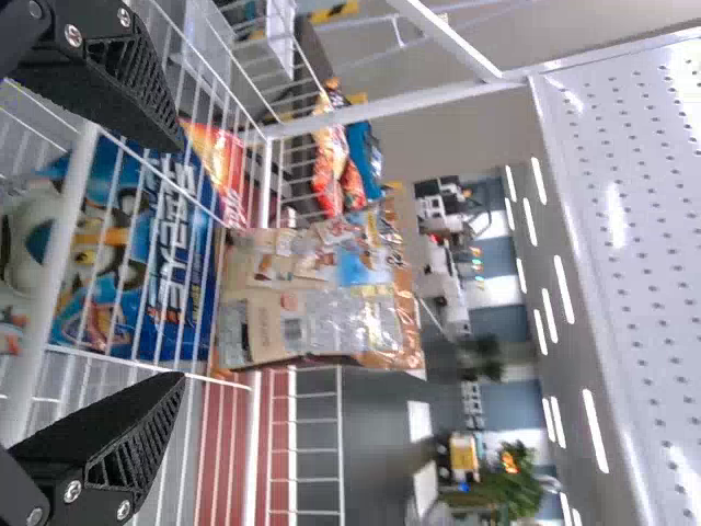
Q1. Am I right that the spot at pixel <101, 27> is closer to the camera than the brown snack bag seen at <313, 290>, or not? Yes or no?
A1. yes

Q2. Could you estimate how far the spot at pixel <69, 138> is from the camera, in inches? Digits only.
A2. 24.2

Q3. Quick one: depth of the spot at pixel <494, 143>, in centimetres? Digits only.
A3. 220.8

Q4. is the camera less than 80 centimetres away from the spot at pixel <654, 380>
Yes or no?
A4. yes

